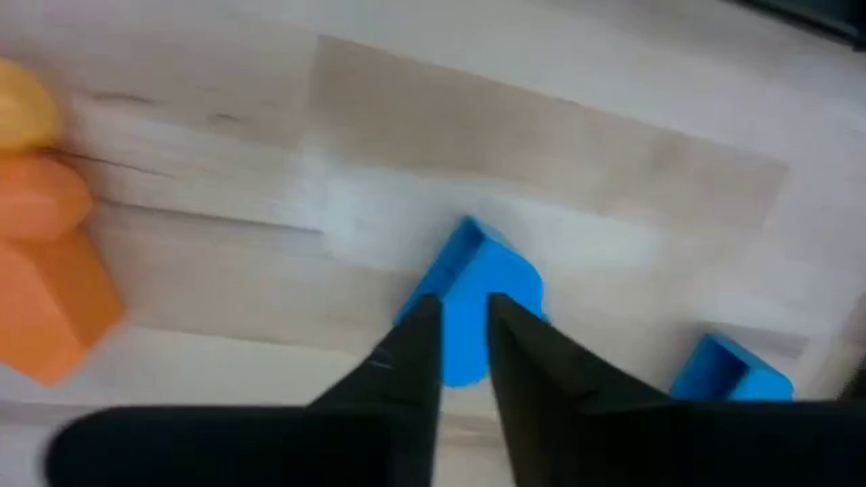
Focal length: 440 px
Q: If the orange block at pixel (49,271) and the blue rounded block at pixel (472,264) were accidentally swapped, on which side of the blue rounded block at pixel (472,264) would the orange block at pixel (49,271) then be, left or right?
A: Right
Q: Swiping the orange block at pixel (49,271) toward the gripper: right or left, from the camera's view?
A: Right
